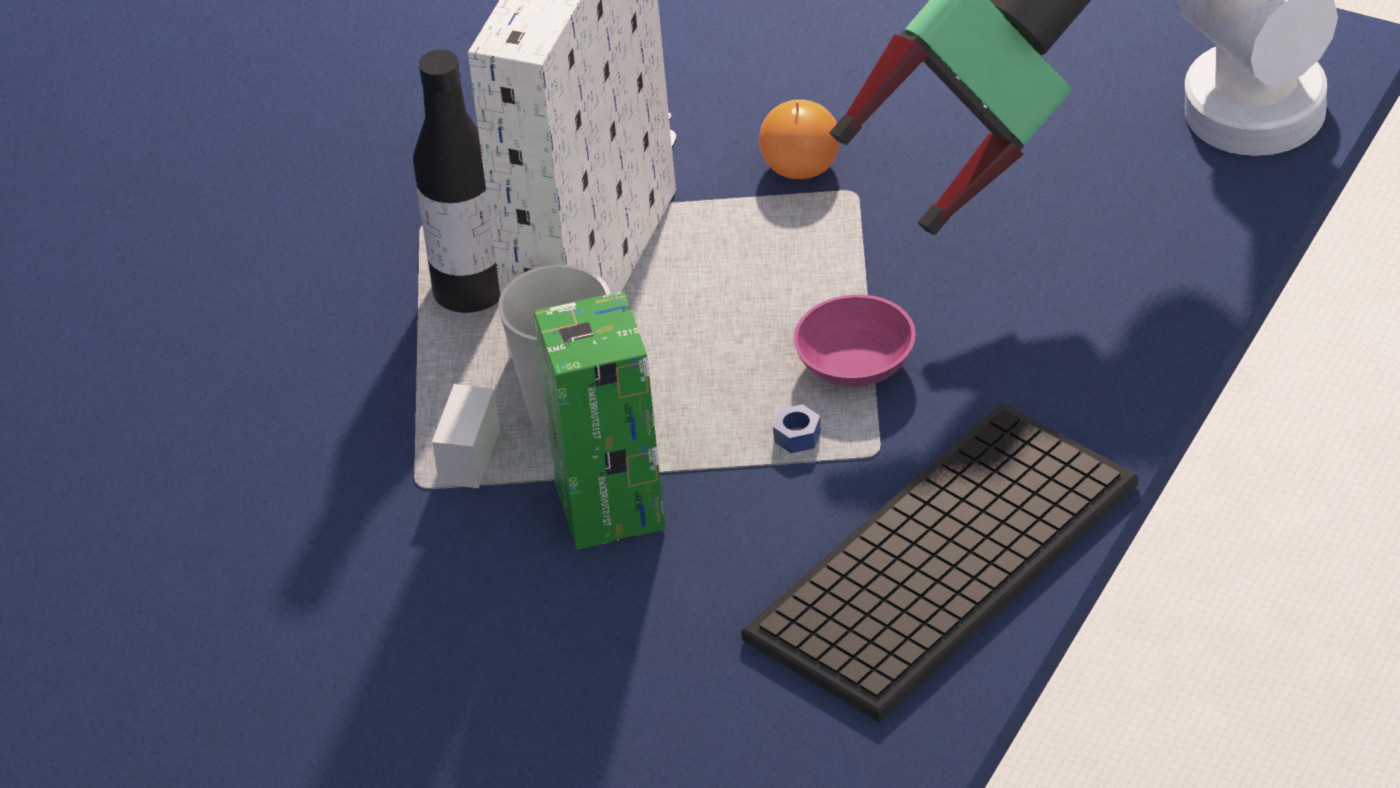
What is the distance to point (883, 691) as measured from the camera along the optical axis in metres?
3.19

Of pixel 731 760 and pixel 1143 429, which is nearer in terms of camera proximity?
pixel 731 760

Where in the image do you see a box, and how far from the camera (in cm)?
(600, 419), 324.8 cm

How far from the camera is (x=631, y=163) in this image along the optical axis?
349.7cm

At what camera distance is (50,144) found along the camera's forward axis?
3716 mm

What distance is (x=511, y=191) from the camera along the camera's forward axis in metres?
3.36

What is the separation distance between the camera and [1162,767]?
4277mm

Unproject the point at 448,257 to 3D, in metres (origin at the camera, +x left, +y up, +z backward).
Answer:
(0.196, 0.106, -3.491)

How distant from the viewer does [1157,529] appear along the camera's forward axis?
177.37 inches

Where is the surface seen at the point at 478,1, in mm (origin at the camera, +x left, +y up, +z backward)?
(188, 334, -3815)

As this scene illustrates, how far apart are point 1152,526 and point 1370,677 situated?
0.29m

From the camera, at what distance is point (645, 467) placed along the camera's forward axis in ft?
10.80

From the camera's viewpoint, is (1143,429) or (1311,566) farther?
(1311,566)

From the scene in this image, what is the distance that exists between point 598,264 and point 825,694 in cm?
43.9

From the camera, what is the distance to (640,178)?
3.52m

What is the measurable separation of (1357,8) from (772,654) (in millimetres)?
2062

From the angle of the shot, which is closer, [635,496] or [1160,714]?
[635,496]

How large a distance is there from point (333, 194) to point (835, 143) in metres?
0.41
